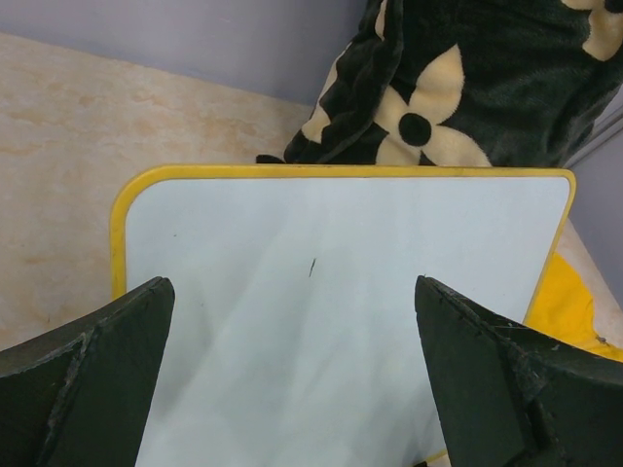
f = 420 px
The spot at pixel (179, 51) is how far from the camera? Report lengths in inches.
around 22.3 in
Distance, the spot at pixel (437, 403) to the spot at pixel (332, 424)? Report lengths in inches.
around 6.6 in
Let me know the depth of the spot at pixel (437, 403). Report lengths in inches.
around 5.0 in
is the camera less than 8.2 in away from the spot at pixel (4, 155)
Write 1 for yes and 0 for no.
0
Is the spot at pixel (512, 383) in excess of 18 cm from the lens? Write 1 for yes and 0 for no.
0
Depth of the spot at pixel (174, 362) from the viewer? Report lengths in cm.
around 19.3 cm
